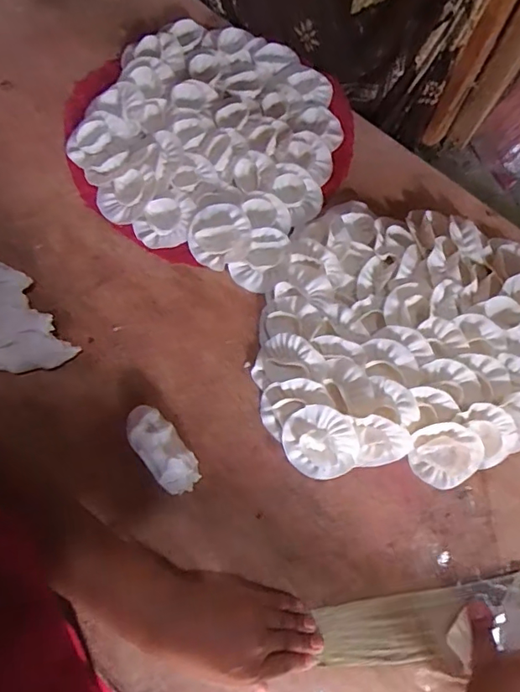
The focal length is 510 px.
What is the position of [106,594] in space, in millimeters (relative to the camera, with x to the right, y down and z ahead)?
(-122, 197, 408)

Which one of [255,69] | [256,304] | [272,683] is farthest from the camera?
[255,69]

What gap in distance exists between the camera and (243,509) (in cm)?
51.1

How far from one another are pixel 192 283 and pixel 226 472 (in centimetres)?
20.9

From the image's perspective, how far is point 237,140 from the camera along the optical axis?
0.615 metres

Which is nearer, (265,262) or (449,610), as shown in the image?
(449,610)

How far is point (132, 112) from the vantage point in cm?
61.2

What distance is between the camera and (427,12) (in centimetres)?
53.4

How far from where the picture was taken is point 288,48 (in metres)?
0.675

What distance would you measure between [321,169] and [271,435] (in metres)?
0.328

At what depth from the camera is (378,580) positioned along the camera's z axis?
49.2 cm

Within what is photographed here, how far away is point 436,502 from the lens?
0.515m

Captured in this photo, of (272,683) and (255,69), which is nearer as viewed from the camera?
(272,683)

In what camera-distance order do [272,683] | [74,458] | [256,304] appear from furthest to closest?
[256,304]
[74,458]
[272,683]

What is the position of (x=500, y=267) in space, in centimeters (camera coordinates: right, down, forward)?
(26.8, -8.7, 57.4)

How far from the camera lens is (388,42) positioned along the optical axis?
1.914 ft

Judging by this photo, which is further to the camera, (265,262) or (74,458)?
(265,262)

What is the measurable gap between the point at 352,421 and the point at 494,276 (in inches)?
9.24

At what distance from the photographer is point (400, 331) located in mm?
536

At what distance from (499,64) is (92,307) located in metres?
0.547

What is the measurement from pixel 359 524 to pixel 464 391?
173mm

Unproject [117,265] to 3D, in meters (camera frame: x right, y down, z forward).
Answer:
(-0.159, -0.091, 0.577)

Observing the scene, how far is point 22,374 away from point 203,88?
15.89 inches
